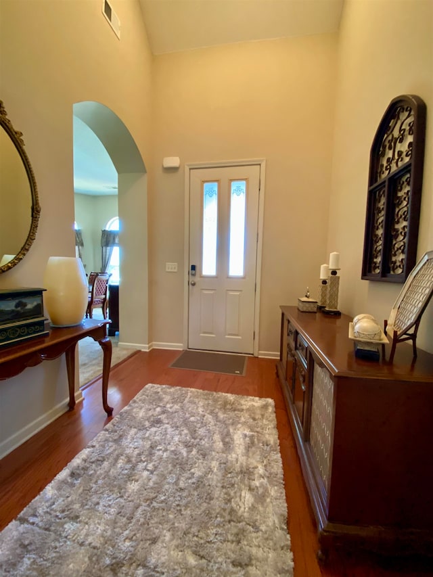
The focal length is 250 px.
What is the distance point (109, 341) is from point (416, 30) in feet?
8.47

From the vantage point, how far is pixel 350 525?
0.91 metres

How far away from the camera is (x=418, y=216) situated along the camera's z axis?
1.24m

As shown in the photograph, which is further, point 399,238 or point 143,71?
point 143,71

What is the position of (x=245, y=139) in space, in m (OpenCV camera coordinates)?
(0.34, -1.77, 2.89)

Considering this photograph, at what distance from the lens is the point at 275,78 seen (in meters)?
2.78

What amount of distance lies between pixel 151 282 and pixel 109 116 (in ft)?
5.94

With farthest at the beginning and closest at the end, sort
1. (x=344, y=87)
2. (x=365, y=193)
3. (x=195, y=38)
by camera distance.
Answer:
1. (x=195, y=38)
2. (x=344, y=87)
3. (x=365, y=193)

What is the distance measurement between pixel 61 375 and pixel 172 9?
3.90 metres

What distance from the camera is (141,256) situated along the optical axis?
312 centimetres

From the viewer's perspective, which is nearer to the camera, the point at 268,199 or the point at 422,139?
the point at 422,139

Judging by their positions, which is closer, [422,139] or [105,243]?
[422,139]

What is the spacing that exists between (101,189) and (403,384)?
720cm

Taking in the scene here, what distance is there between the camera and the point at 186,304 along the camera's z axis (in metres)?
3.19

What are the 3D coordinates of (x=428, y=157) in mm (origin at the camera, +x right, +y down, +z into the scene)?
(1026, -635, 1186)

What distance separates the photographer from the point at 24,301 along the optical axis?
131 centimetres

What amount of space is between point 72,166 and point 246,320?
2.32 meters

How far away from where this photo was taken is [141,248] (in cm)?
310

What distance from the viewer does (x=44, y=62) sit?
1576 millimetres

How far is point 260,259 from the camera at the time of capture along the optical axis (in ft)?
9.76

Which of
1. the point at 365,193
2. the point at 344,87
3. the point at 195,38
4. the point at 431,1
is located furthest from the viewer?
the point at 195,38

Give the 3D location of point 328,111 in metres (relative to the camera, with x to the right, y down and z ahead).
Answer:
(1.24, -1.96, 2.71)

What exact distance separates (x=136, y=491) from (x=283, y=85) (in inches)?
150
